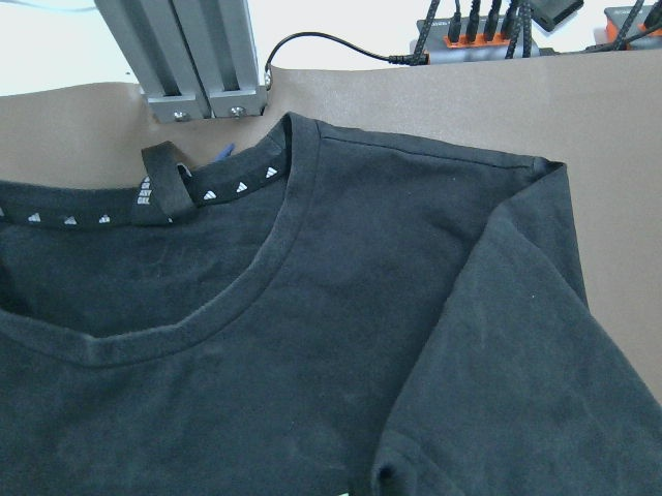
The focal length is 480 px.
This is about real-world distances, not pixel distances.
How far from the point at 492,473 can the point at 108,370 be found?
19.8cm

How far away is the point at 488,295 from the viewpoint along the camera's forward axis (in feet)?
0.861

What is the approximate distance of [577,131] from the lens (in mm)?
298

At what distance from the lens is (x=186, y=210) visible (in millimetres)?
256

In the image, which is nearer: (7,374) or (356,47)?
(7,374)

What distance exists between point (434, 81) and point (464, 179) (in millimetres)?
72

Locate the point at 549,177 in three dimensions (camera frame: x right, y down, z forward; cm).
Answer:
(12.9, -4.1, 28.4)

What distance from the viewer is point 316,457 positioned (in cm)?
23.4

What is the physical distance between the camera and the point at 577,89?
1.009 ft

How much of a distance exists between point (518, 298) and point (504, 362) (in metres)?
0.036

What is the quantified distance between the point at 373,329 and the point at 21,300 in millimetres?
185

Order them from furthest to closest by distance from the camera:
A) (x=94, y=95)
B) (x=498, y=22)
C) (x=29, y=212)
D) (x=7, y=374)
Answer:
(x=498, y=22) > (x=94, y=95) > (x=29, y=212) > (x=7, y=374)

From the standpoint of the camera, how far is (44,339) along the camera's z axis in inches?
9.51

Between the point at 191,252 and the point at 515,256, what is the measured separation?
7.10 inches

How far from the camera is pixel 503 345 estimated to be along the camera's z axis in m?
0.255

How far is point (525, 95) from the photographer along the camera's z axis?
0.305 metres

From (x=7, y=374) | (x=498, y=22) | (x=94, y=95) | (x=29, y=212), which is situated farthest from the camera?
(x=498, y=22)

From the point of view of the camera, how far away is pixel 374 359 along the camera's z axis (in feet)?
0.819

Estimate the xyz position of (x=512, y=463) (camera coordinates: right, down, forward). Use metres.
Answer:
(0.089, 0.108, 0.237)

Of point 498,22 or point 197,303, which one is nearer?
point 197,303

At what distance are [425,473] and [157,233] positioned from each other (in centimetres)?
18.6

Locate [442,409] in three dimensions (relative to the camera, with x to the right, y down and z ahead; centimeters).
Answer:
(5.6, 8.3, 24.3)
